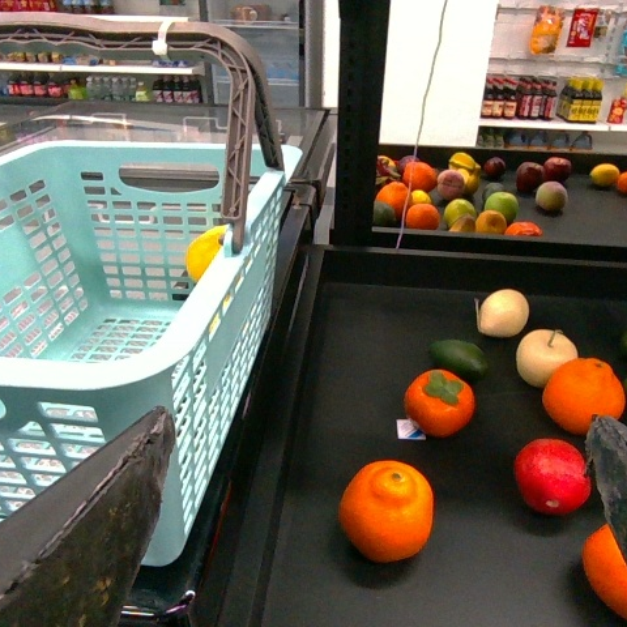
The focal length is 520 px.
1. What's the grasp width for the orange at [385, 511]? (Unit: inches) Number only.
3.6
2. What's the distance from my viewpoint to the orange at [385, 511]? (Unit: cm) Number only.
47.3
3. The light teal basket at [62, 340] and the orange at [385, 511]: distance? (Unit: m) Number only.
0.367
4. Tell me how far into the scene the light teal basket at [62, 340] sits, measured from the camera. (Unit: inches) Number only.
21.1
